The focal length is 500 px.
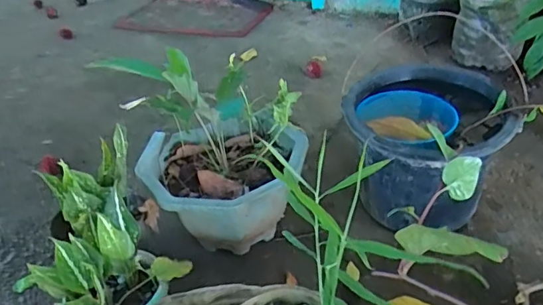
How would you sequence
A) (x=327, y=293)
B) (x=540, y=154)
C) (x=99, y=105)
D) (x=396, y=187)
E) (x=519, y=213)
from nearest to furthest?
(x=327, y=293), (x=396, y=187), (x=519, y=213), (x=540, y=154), (x=99, y=105)

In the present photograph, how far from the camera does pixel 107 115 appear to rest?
1.281m

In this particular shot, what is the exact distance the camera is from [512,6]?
118.6cm

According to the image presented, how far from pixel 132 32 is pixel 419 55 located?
38.46 inches

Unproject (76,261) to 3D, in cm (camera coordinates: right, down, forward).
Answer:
(-24.8, 13.8, 63.9)

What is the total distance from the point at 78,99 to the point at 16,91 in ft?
0.692

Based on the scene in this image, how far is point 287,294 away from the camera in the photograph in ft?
2.091

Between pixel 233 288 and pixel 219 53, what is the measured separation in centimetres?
102.5

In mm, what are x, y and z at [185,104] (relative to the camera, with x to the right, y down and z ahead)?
(-127, -71, 745)

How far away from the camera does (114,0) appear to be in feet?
6.722

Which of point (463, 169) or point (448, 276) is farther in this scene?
point (448, 276)

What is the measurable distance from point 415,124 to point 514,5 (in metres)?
0.589

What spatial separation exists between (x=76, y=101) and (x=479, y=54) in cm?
107.9

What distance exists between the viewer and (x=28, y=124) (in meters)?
1.277

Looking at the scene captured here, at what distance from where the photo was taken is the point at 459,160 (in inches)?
25.14

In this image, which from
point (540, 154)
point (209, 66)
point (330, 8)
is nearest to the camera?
point (540, 154)

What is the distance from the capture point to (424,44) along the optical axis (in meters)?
1.494

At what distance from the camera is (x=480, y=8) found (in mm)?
1218

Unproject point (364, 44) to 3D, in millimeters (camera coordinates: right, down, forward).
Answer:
(269, -313, 1455)

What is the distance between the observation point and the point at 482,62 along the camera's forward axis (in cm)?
127.7

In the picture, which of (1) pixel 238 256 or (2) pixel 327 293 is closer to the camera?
(2) pixel 327 293

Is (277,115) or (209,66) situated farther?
(209,66)

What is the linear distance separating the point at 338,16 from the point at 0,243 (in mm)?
1236
